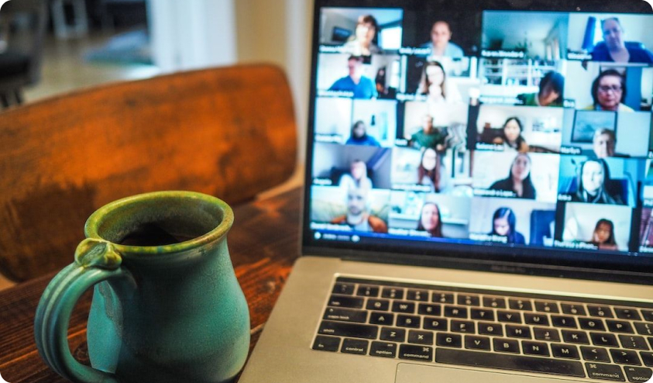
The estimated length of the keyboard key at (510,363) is 9.3 centimeters.
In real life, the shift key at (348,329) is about 3.8 centimeters long.
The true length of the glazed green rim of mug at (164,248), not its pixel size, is 8.5 centimeters.
